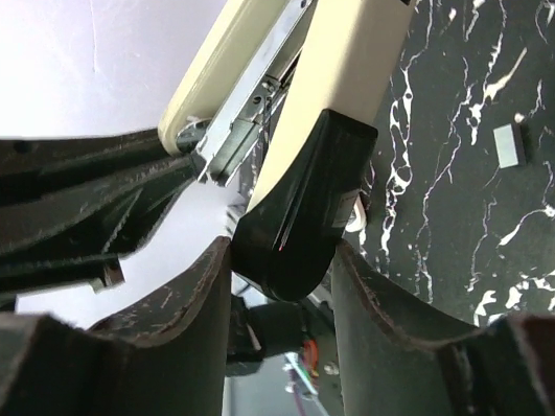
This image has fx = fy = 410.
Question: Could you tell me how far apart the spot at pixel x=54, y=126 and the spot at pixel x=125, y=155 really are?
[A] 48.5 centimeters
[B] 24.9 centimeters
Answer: [A] 48.5 centimeters

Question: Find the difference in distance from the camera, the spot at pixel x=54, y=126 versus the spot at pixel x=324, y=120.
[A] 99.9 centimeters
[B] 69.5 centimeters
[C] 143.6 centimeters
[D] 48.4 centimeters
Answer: [D] 48.4 centimeters

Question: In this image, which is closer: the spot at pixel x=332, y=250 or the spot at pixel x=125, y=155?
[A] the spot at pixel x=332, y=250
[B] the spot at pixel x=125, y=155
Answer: [A] the spot at pixel x=332, y=250

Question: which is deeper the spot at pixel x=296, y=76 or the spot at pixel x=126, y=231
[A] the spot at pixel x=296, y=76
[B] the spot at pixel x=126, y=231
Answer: [B] the spot at pixel x=126, y=231

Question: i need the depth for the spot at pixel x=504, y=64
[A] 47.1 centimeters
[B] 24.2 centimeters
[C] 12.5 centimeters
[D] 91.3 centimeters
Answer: [B] 24.2 centimeters

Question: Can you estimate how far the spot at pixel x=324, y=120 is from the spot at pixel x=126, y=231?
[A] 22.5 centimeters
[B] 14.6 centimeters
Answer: [B] 14.6 centimeters

